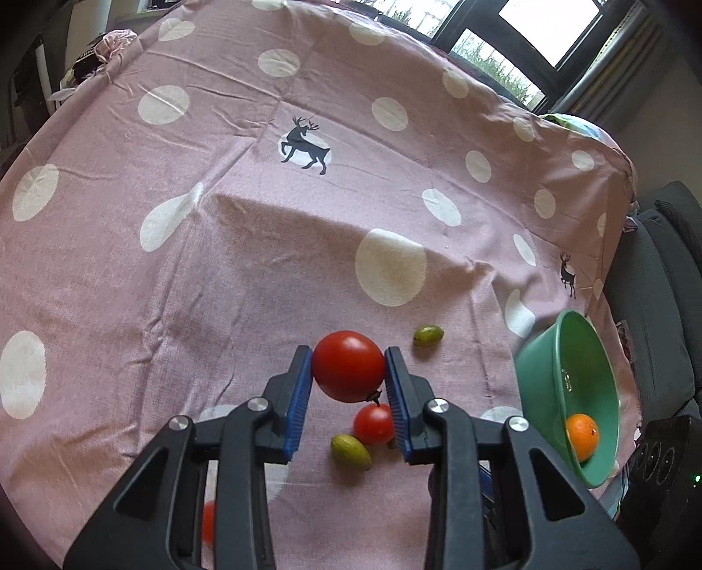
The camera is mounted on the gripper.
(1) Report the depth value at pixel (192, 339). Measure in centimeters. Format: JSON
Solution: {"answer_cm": 13.6}
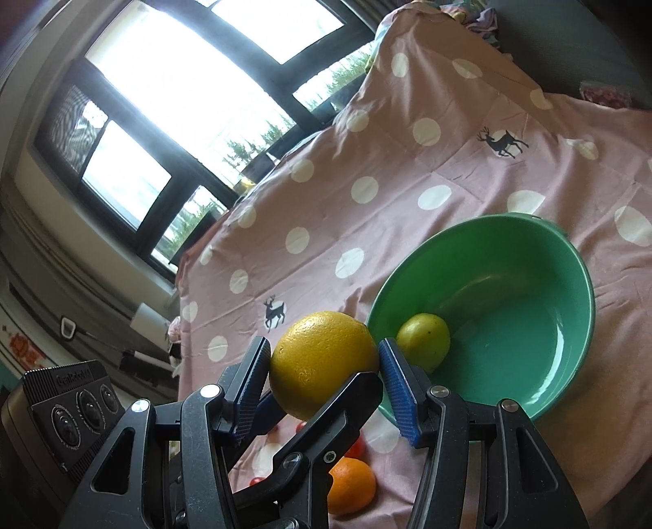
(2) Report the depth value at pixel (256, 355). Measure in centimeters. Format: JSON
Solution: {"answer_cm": 10.1}
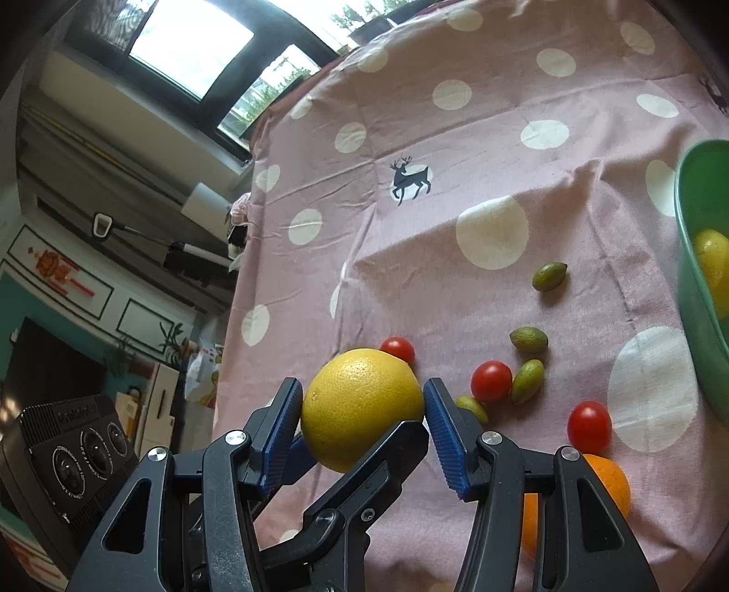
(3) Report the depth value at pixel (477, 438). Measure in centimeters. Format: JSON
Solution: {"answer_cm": 7.5}
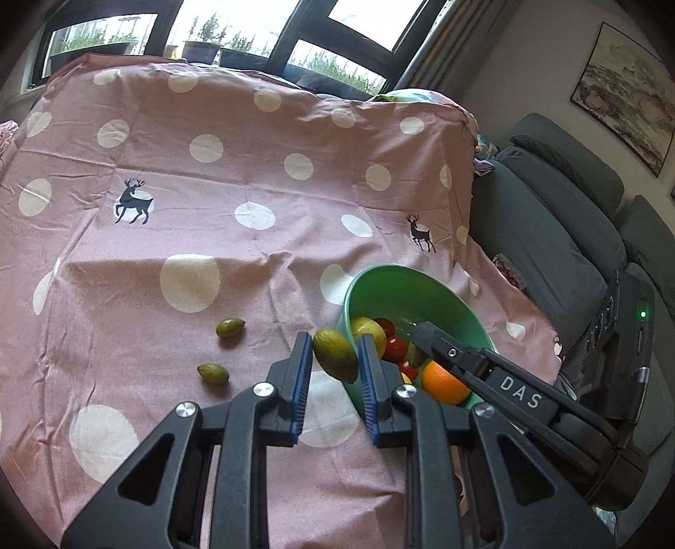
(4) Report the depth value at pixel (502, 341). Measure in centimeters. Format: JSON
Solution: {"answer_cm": 47.1}
